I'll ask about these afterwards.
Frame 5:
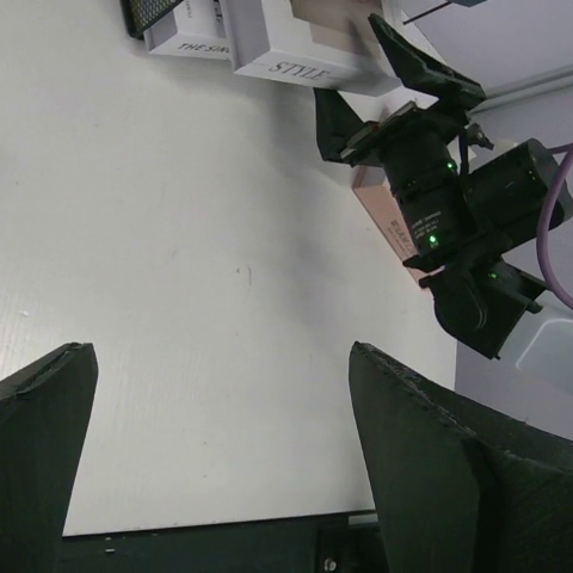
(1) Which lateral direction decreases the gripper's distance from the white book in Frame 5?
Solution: Left.
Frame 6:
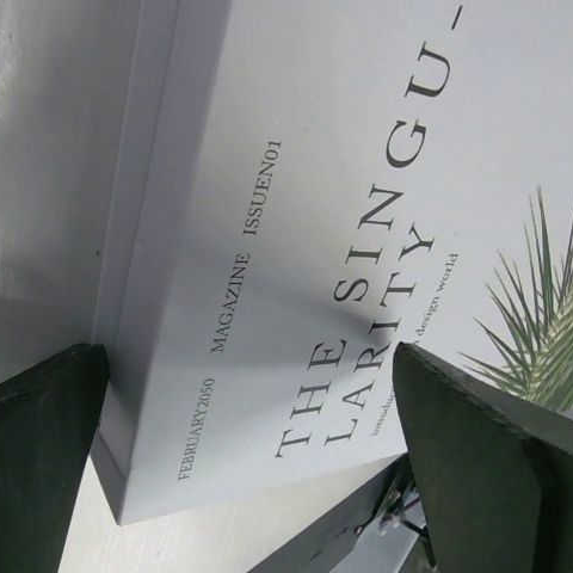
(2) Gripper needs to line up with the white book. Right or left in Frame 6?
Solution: Right.
